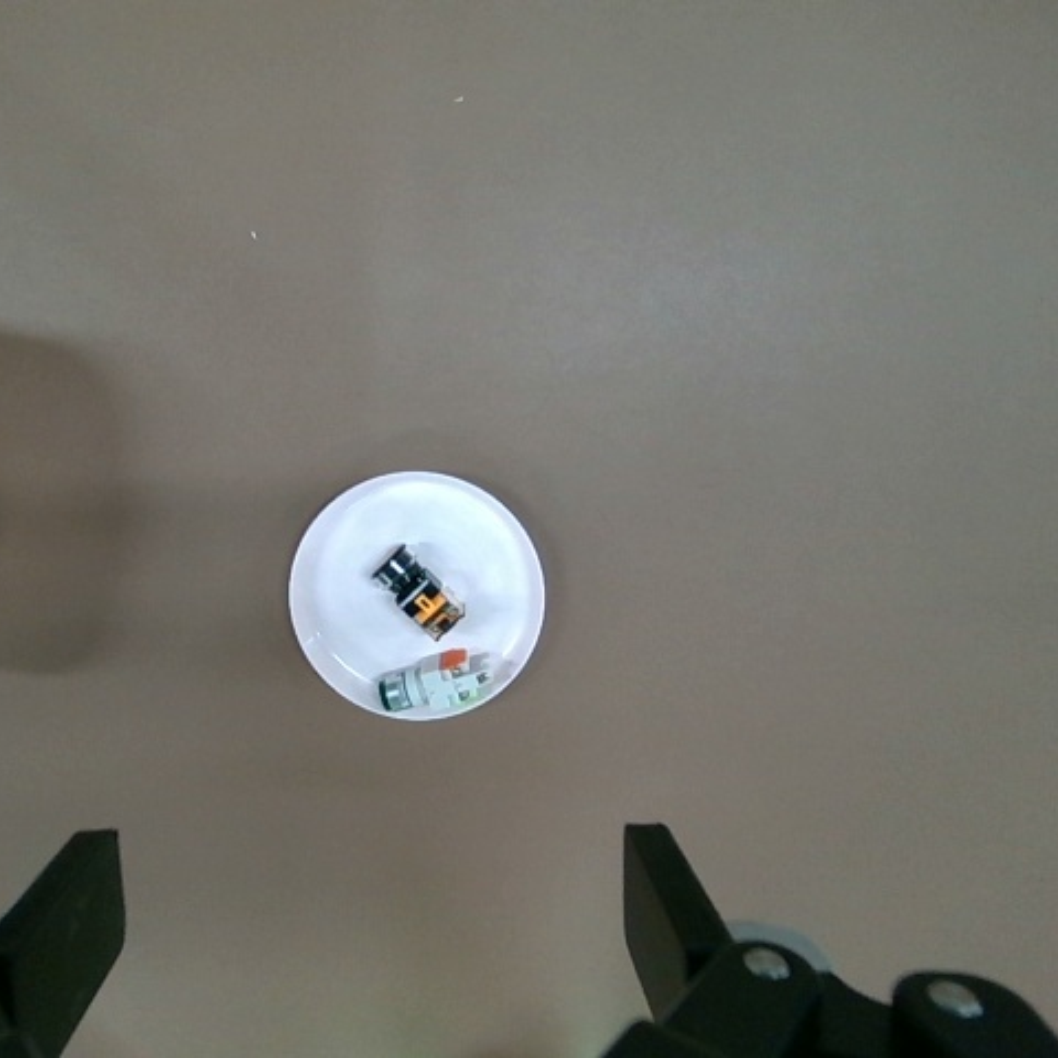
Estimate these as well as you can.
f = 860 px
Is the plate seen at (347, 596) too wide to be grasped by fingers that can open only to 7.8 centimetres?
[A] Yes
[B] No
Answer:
A
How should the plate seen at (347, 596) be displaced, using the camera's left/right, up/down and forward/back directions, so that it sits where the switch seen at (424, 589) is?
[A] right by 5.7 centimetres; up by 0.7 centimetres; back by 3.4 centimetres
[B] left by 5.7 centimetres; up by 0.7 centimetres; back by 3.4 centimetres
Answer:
A
